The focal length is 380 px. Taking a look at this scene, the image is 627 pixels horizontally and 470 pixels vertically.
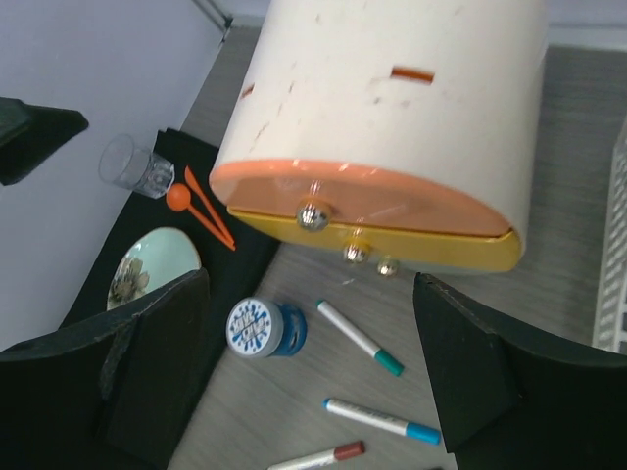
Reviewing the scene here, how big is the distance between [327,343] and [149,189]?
0.395m

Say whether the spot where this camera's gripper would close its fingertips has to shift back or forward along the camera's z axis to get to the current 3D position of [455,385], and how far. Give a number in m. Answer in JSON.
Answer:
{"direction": "back", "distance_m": 0.044}

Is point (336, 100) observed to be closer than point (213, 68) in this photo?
Yes

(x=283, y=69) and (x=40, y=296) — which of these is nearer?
(x=283, y=69)

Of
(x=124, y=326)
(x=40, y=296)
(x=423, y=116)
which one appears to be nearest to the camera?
(x=124, y=326)

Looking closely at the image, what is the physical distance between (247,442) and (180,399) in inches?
15.20

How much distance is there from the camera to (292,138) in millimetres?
209

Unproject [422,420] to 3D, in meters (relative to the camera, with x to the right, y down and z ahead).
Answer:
(0.105, 0.181, 0.370)

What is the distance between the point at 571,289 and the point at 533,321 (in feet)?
0.144

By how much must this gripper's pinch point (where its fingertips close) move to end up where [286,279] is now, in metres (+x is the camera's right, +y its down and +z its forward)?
(-0.033, 0.039, 0.340)

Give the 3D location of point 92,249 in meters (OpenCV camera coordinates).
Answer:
(-0.410, 0.027, 0.702)

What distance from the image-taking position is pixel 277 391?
1.484 ft

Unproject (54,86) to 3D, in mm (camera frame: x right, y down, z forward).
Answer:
(-395, -225, 576)

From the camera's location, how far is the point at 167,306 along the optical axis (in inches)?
4.33

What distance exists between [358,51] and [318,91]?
3.1cm

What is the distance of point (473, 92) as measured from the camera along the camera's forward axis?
8.06 inches

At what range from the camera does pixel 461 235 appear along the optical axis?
0.769ft

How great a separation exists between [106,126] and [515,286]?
0.664 meters

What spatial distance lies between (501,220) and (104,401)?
0.662 ft

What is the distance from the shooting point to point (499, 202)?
0.206m

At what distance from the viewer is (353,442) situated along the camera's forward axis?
15.57 inches

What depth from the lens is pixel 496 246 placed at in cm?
23.3

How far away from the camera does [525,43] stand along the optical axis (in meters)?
0.231

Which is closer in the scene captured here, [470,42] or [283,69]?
[470,42]

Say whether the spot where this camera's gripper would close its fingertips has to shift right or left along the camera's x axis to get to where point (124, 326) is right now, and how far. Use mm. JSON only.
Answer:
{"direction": "left", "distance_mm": 42}

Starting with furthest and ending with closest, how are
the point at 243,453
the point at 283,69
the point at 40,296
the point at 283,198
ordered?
the point at 40,296 > the point at 243,453 > the point at 283,198 > the point at 283,69

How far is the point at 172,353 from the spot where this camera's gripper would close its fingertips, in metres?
0.056
